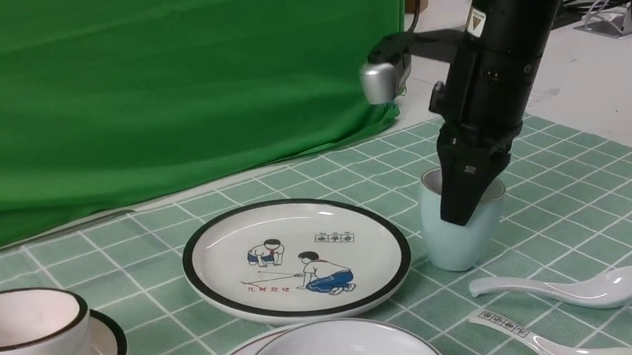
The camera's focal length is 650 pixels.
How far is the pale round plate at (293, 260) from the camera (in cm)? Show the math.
Physical size ≈ 18.7 cm
Edges: (185, 272), (409, 248)
Size in pixels = √((409 - 185)² + (272 - 248)²) = 225 px
Distance = focal length · physical size / size in pixels = 650 · 18.7 / 225 = 54.0 cm
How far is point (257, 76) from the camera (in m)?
0.708
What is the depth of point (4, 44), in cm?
52.8
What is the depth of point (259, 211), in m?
0.623
